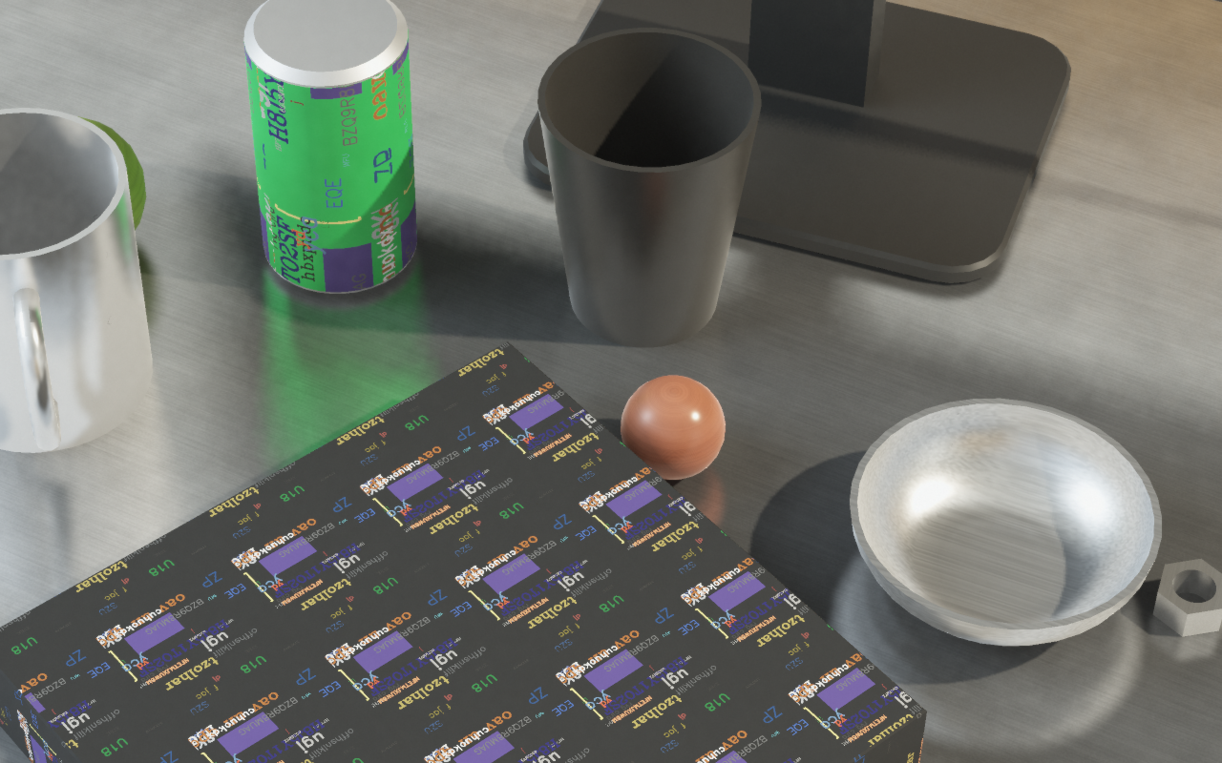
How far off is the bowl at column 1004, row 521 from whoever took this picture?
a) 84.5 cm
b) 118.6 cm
b
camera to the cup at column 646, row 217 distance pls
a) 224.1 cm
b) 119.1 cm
b
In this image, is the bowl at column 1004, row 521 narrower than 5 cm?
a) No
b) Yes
a
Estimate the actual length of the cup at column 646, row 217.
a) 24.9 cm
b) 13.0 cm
b
